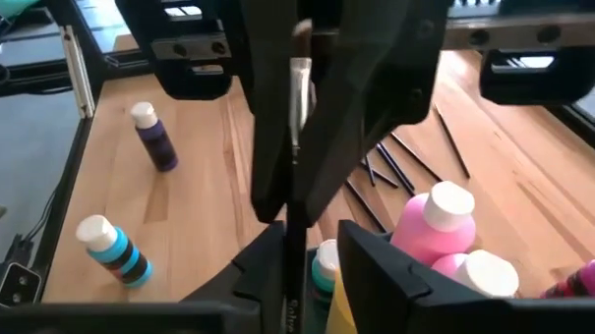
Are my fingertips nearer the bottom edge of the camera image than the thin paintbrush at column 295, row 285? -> no
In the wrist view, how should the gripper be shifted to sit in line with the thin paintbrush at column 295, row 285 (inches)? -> left: 0.3 inches, down: 0.2 inches
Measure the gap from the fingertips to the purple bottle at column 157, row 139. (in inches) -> around 14.0 inches
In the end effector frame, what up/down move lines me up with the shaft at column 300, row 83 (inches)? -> up: 1.9 inches
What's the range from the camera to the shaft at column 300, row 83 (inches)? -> around 3.7 inches
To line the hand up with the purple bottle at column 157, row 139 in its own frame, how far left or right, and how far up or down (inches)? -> left: 7.0 inches, down: 1.7 inches
